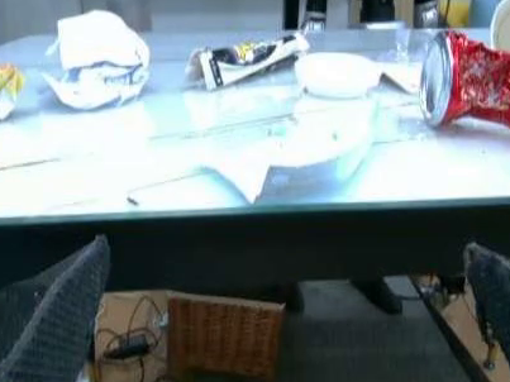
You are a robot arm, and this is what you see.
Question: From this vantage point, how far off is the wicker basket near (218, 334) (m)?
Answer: 1.086 meters.

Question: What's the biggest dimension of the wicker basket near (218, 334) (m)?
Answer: 0.289 meters.

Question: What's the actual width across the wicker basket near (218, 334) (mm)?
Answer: 192 millimeters.

